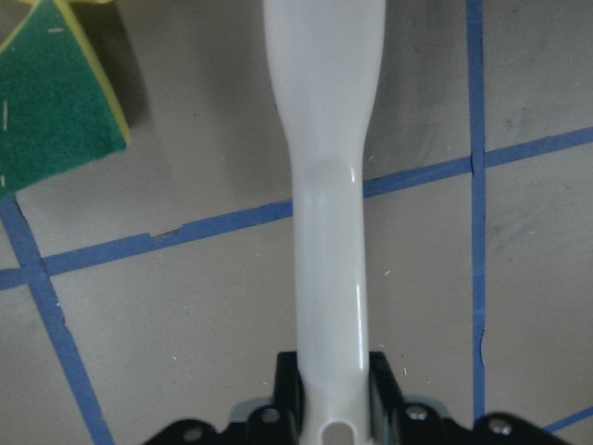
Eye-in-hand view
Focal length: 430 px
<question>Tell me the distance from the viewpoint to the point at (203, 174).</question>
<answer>about 21.0 cm</answer>
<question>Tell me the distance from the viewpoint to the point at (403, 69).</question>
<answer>about 22.4 cm</answer>
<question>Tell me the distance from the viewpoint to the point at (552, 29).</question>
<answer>about 24.3 cm</answer>
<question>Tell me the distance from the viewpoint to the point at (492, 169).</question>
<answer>about 25.9 cm</answer>
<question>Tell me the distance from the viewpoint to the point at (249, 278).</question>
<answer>about 23.4 cm</answer>
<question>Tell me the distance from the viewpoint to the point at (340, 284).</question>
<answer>about 13.6 cm</answer>
